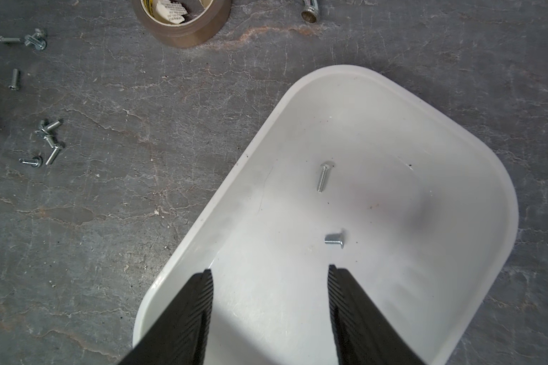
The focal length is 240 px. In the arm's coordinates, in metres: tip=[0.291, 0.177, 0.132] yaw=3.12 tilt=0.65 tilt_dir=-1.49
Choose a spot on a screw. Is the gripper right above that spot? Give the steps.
Screw: pixel (326, 165)
Going straight down, the gripper lands at: (281, 242)
Error right in the picture ~ 0.041 m
Error up in the picture ~ 0.064 m
Picture right, in the arm's axes = (cos(yaw), sin(yaw)) = (cos(3.12), sin(3.12)) = (-1.000, 0.022)
Picture up, in the arm's axes = (-sin(yaw), cos(yaw)) = (-0.022, -1.000)
Move = error right * picture right + error up * picture up = 0.041 * (-1.000, 0.022) + 0.064 * (-0.022, -1.000) = (-0.042, -0.063) m
Target = tip + move = (0.291, 0.177) + (-0.042, -0.063) = (0.249, 0.114) m
Distance to move = sqrt((-0.042)**2 + (-0.063)**2) = 0.076 m
Lined up (within 0.02 m)? 0.076 >= 0.02, so no
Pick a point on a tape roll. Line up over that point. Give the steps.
Tape roll: pixel (183, 35)
Going straight down, the gripper lands at: (281, 242)
Error right in the picture ~ -0.094 m
Error up in the picture ~ 0.179 m
Picture right, in the arm's axes = (cos(yaw), sin(yaw)) = (cos(3.12), sin(3.12)) = (-1.000, 0.022)
Picture up, in the arm's axes = (-sin(yaw), cos(yaw)) = (-0.022, -1.000)
Move = error right * picture right + error up * picture up = -0.094 * (-1.000, 0.022) + 0.179 * (-0.022, -1.000) = (0.090, -0.181) m
Target = tip + move = (0.291, 0.177) + (0.090, -0.181) = (0.381, -0.004) m
Distance to move = sqrt(0.090**2 + (-0.181)**2) = 0.202 m
Lined up to begin with (within 0.02 m)? 0.202 >= 0.02, so no
